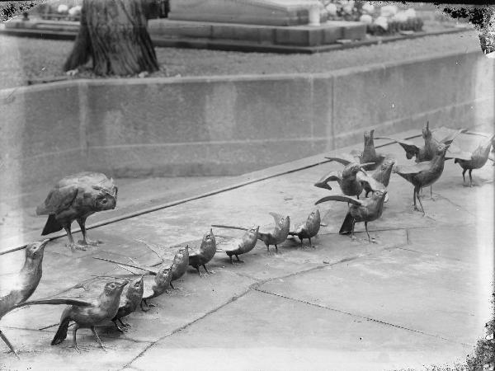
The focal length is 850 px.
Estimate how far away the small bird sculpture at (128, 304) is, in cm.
493.4
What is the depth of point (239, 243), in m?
6.164
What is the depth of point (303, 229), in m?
6.543
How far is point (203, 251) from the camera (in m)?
5.879
